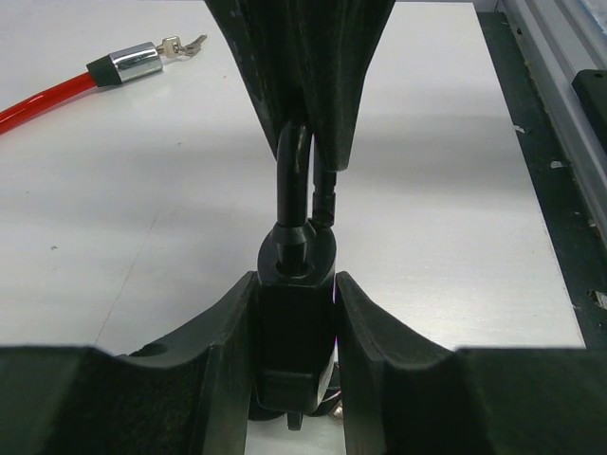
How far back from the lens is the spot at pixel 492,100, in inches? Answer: 11.6 in
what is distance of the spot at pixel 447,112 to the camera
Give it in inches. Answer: 11.3 in
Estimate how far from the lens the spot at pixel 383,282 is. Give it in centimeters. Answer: 19.9 cm
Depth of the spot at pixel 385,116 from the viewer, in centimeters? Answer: 28.7 cm
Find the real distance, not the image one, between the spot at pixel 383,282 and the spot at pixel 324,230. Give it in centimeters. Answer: 8.6 cm
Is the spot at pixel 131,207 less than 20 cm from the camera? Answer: nope
